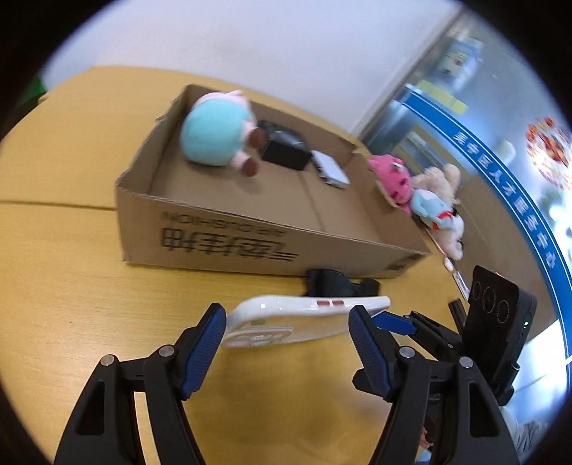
[request] Depth-wise, the point at [384, 245] or the cardboard box near [250, 229]: which comes first?
[reply] cardboard box near [250, 229]
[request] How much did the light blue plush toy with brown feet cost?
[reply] Can't tell from the photo
[request] What is the direct line distance between the cardboard box near [250, 229] and the point at [416, 253]? In meters, please. Just the number.
[reply] 0.250
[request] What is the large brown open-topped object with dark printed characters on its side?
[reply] It is an open cardboard box.
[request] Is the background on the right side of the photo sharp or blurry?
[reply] Blurry
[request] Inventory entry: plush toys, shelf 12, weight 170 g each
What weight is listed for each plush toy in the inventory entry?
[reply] 170 g
